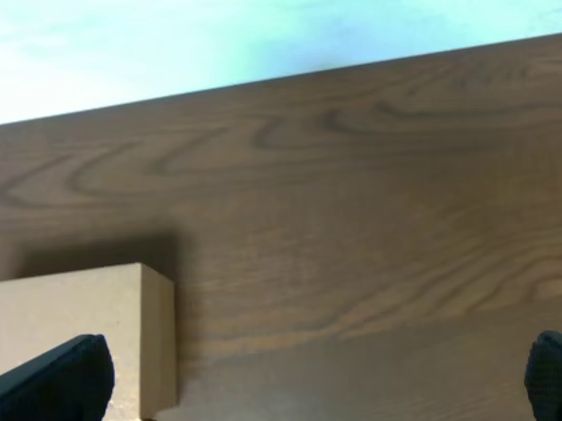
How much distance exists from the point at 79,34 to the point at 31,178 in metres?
0.203

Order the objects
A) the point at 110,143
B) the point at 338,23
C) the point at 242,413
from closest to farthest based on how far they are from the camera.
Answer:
the point at 242,413 < the point at 338,23 < the point at 110,143

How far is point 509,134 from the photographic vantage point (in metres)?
0.542

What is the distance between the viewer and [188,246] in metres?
0.532

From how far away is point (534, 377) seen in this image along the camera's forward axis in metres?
0.088

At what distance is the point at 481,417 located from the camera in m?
0.433

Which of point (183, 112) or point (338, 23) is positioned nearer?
point (338, 23)

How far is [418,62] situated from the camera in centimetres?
59.4

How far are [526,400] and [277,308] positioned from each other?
27.8 cm

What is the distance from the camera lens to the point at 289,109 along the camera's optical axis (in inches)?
23.09

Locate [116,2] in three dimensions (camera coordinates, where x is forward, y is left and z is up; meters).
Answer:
(0.459, 0.167, 0.214)

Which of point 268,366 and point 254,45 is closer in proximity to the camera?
point 268,366

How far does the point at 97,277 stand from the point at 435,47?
1.664 feet

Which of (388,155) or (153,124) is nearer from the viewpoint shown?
(388,155)

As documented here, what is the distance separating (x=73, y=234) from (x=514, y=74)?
0.610 m

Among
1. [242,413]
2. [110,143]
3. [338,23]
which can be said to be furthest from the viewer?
[110,143]

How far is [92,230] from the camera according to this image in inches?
21.70

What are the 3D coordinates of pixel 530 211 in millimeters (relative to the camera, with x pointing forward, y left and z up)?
(504, -300, -1)

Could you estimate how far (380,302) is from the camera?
1.592ft

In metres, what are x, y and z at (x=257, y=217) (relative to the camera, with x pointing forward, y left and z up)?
(0.536, 0.027, -0.009)

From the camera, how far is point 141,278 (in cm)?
41.8

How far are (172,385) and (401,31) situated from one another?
499mm

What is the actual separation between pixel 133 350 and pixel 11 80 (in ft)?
1.222
